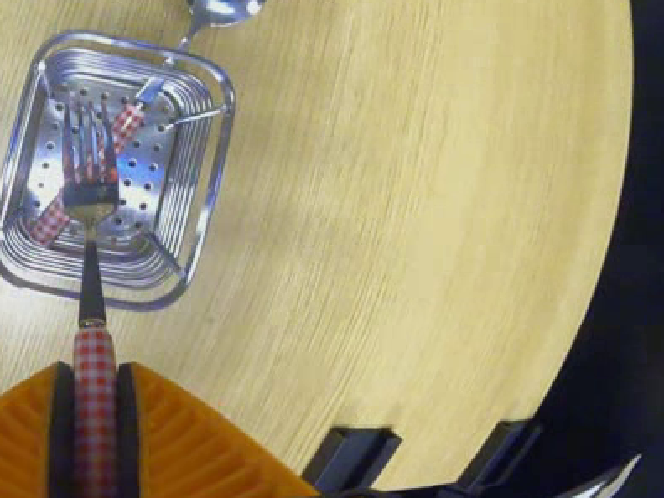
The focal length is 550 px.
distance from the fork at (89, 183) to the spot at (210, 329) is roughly 147 mm
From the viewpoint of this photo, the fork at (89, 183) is 199 mm away.
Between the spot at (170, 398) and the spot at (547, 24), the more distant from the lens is the spot at (547, 24).
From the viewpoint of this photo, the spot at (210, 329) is 317 mm away.
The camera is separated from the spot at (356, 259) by 346 mm.
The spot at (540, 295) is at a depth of 430 mm.
